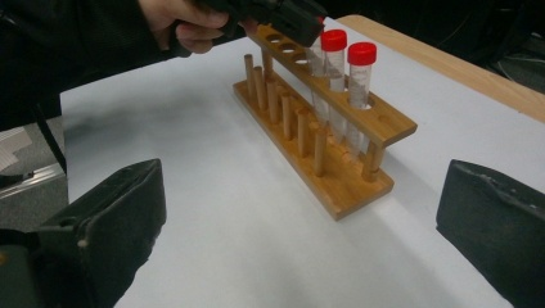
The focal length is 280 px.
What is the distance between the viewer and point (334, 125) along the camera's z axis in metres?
0.287

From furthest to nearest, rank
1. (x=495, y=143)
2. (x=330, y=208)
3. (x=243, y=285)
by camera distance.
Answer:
(x=495, y=143) → (x=330, y=208) → (x=243, y=285)

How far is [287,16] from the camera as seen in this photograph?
224 mm

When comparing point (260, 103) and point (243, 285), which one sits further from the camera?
point (260, 103)

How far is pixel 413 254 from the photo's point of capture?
0.230 metres

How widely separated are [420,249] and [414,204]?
45 mm

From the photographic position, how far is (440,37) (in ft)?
4.413

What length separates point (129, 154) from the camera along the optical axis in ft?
1.083

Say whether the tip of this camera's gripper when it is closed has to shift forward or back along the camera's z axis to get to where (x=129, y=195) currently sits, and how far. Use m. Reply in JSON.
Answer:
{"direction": "back", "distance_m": 0.045}

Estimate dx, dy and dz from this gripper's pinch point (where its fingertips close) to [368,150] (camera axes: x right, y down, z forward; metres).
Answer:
(0.075, -0.009, 0.131)

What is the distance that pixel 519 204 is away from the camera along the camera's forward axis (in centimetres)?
6.2

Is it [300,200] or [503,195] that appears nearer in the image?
[503,195]

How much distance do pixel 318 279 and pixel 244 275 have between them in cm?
5.9

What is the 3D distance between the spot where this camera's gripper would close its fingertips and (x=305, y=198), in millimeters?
169

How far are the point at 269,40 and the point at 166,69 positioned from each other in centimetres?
21.7

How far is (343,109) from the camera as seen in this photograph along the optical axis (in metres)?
0.233

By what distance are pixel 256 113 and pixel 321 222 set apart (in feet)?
0.523

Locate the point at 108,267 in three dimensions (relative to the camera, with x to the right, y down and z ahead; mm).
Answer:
(-35, 25, 60)

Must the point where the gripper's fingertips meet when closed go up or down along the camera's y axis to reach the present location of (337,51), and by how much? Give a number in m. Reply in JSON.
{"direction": "up", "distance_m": 0.089}

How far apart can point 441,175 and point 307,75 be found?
170 mm

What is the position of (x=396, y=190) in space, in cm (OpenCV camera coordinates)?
(12.3, 3.6, 27.4)

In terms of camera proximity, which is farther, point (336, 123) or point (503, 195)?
point (336, 123)

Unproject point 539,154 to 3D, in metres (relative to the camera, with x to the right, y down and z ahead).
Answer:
(0.281, 0.001, 0.292)

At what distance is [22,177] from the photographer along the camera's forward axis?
1219 millimetres

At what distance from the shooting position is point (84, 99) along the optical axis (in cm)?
41.7

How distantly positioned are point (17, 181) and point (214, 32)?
143.9cm

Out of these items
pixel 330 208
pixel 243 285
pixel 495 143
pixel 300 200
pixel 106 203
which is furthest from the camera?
pixel 495 143
